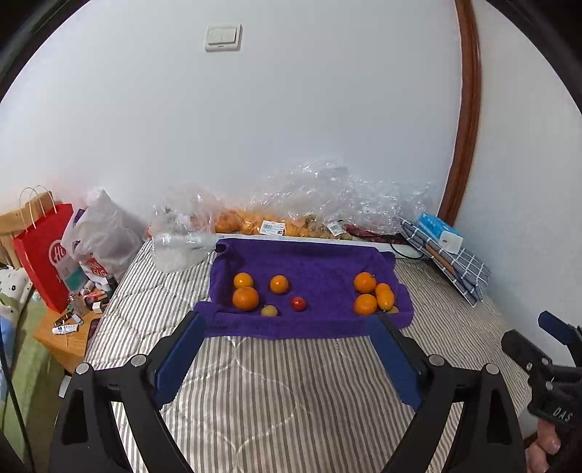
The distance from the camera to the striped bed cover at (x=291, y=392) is 242 mm.
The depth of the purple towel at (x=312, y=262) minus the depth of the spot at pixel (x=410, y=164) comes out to -128 mm.
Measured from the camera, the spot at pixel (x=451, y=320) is 355 mm away.
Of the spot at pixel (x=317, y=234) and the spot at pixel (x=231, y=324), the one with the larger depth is the spot at pixel (x=317, y=234).
